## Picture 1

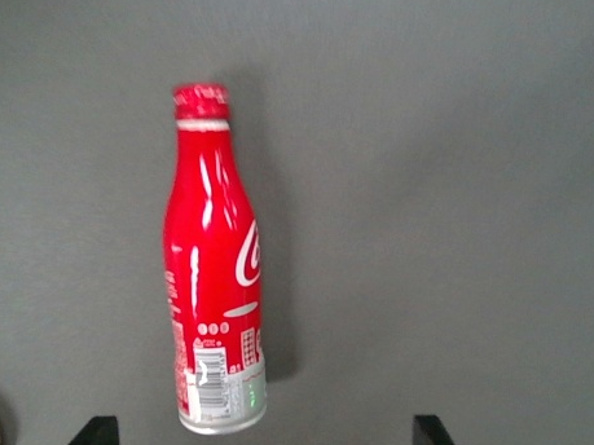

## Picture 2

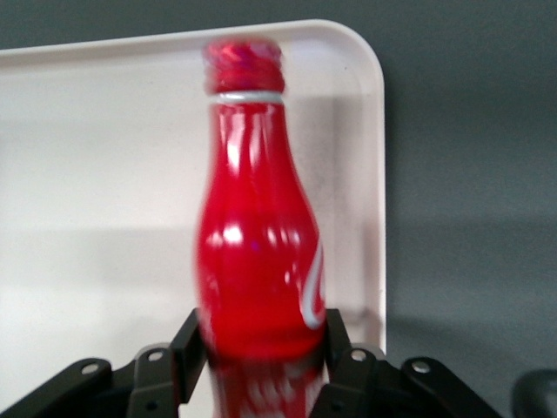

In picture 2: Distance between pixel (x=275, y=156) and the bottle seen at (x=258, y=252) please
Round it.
3 centimetres
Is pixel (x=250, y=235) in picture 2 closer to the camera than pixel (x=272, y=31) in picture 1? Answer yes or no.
yes
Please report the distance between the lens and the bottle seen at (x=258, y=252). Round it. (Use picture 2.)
12 centimetres
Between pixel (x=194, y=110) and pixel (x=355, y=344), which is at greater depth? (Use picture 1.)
pixel (x=355, y=344)
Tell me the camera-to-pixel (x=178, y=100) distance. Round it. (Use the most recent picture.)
20 centimetres
